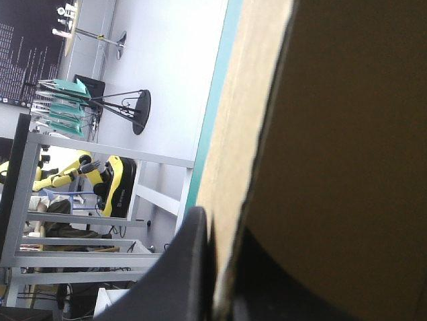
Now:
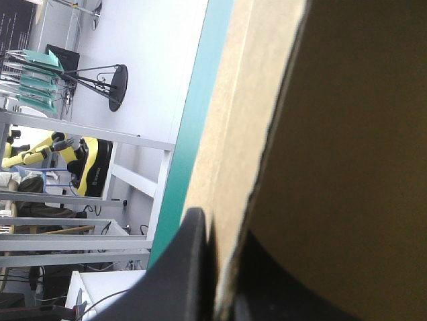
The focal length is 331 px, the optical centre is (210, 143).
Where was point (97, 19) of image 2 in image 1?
[121, 50]
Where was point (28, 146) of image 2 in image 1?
[57, 169]
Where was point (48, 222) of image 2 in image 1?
[75, 242]
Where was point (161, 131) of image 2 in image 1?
[183, 150]
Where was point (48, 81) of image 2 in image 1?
[76, 107]
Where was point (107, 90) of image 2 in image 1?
[131, 114]
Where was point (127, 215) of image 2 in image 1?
[151, 235]
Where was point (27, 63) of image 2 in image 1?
[56, 91]
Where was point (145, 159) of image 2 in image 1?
[168, 178]
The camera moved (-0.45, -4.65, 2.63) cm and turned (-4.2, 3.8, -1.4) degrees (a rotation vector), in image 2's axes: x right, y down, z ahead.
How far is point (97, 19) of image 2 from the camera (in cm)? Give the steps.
Same point in image 1: (121, 50)
Lens distortion: small
Without the rotation = (121, 50) rotated by (4.2, -3.8, 1.4) degrees = (97, 18)
Shift in y = 18 − 19 = -1 px, too small to triangulate
Estimated depth ≈ 443.5 cm
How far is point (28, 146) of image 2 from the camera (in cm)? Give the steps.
Same point in image 1: (57, 169)
Lens distortion: small
Without the rotation = (57, 169) rotated by (4.2, -3.8, 1.4) degrees = (30, 141)
Shift in y = 141 − 146 = -5 px, too small to triangulate
Estimated depth ≈ 325.0 cm
